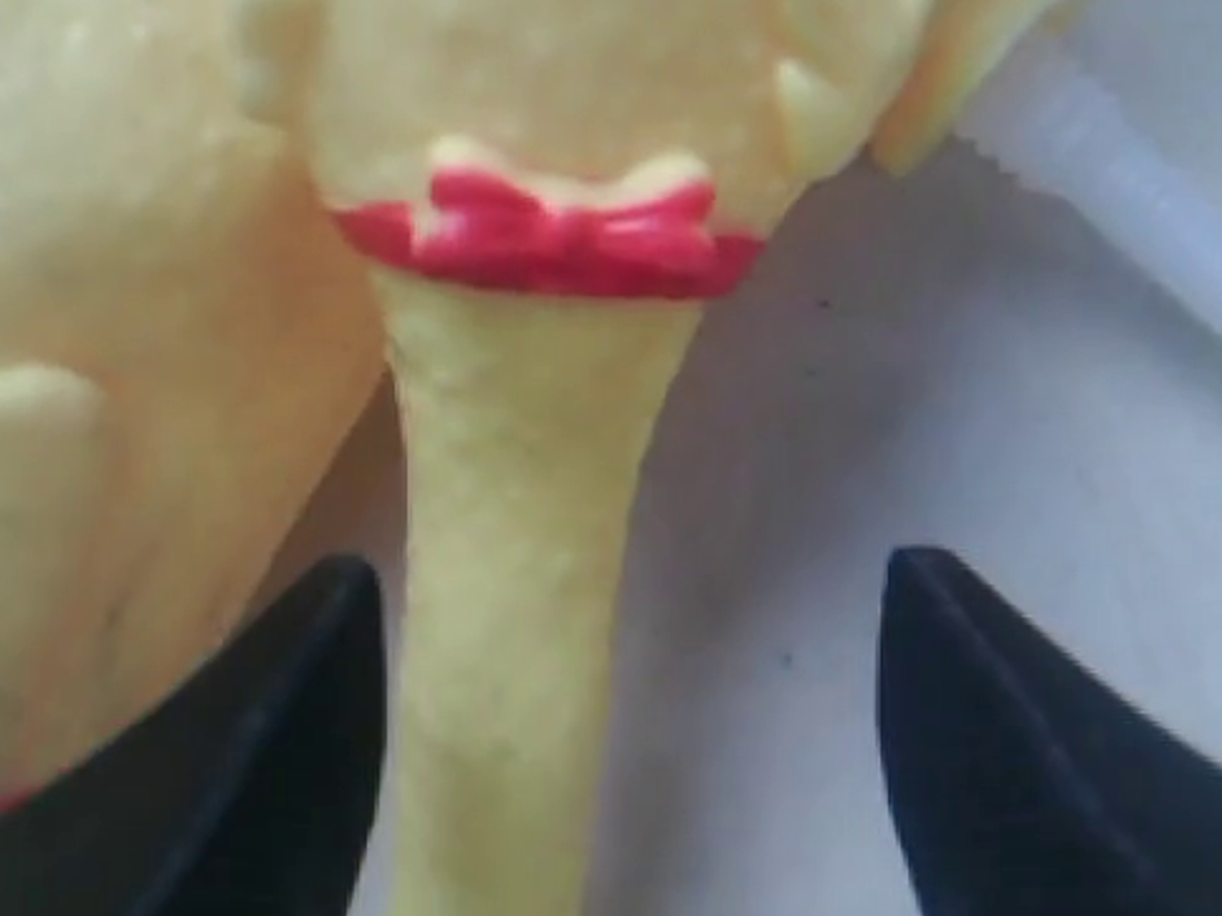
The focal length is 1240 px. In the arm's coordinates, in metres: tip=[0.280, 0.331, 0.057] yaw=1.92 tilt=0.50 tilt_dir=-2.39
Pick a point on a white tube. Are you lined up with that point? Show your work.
White tube: pixel (1043, 120)
Where the gripper would land: (720, 564)
Gap right in the picture ≈ 0.048 m
Gap up in the picture ≈ 0.068 m
Picture right, in the arm's axes = (cos(yaw), sin(yaw)) = (cos(1.92), sin(1.92)) = (-0.342, 0.940)
Picture up, in the arm's axes = (-sin(yaw), cos(yaw)) = (-0.940, -0.342)
Move = gap right × picture right + gap up × picture up = 0.048 × (-0.342, 0.940) + 0.068 × (-0.940, -0.342) = (-0.080, 0.022) m
Target = tip + move = (0.280, 0.331) + (-0.080, 0.022) = (0.200, 0.353) m
Distance to move = √((-0.080)² + 0.022²) = 0.083 m
Lined up (within 0.02 m)? 0.083 ≥ 0.02, so no
